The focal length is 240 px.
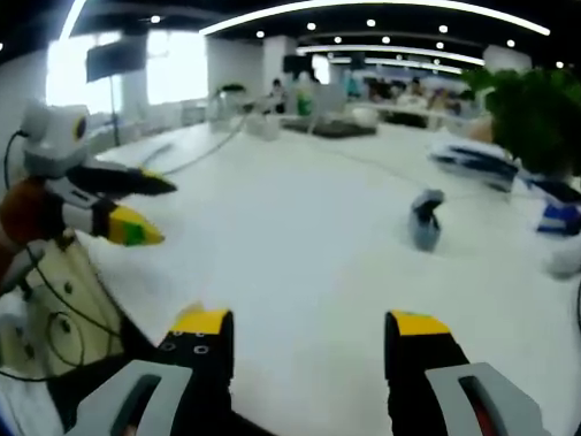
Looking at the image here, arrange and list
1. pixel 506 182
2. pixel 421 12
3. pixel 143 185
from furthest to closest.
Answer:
1. pixel 421 12
2. pixel 506 182
3. pixel 143 185

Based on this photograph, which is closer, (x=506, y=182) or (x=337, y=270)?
(x=337, y=270)

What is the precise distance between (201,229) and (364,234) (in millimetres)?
182

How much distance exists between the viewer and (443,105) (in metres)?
3.646

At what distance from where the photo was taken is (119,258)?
0.217 meters

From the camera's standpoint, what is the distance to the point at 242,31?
15.543 feet

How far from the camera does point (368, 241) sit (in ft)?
0.796

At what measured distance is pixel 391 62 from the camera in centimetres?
462.1

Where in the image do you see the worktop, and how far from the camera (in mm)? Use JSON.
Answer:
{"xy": [303, 245], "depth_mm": 242}

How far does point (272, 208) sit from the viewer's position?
311 mm

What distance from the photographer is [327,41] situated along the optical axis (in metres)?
4.921

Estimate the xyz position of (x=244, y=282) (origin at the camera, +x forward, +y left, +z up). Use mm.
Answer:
(198, 39, -54)

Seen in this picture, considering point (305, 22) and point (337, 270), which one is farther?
point (305, 22)

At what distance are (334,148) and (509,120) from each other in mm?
416

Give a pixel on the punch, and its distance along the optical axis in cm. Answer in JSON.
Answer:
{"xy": [425, 219], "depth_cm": 23.1}

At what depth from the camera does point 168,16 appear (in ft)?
9.969

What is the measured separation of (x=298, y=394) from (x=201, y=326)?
0.245ft

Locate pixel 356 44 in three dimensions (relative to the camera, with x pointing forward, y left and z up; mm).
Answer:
(4755, -1563, 4272)

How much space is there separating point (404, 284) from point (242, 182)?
0.976 feet
